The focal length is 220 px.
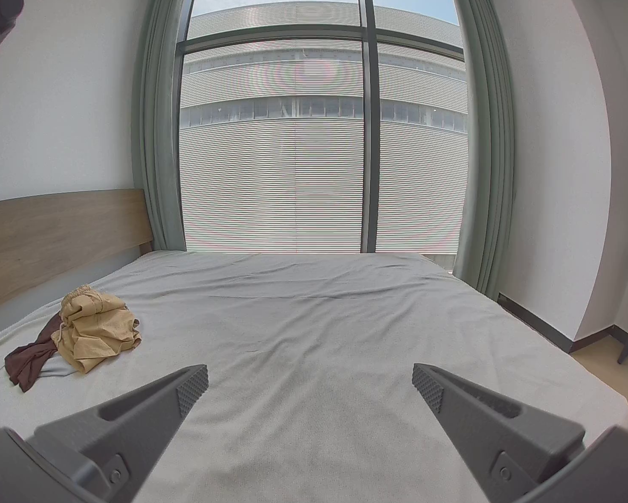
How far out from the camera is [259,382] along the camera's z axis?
1.399ft

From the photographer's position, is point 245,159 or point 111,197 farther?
point 245,159

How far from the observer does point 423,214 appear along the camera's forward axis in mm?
1484

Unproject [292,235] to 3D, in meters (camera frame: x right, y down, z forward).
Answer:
(-0.155, -0.121, 1.613)

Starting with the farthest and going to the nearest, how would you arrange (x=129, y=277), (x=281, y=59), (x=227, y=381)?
(x=281, y=59) > (x=129, y=277) > (x=227, y=381)

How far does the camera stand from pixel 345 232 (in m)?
1.627

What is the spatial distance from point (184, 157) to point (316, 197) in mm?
1052

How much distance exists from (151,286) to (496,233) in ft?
7.052

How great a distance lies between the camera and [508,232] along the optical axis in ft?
4.331

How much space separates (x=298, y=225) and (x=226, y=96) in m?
1.109

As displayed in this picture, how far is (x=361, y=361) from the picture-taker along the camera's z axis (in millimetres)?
490

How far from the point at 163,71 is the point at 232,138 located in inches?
29.28

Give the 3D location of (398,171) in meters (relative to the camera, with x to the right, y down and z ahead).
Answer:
(0.580, -0.551, 1.420)

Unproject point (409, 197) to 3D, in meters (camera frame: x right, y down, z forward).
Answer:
(0.668, -0.380, 1.458)

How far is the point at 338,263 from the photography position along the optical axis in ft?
4.137

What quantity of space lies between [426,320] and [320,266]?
661 millimetres

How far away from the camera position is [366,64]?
1263mm

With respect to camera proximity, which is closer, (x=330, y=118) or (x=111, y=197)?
(x=111, y=197)

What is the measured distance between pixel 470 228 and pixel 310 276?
1.184 meters

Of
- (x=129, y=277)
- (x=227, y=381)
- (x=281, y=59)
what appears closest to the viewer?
(x=227, y=381)

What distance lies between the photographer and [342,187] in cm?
155.3

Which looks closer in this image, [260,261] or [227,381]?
[227,381]

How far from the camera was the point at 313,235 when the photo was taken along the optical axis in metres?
1.622
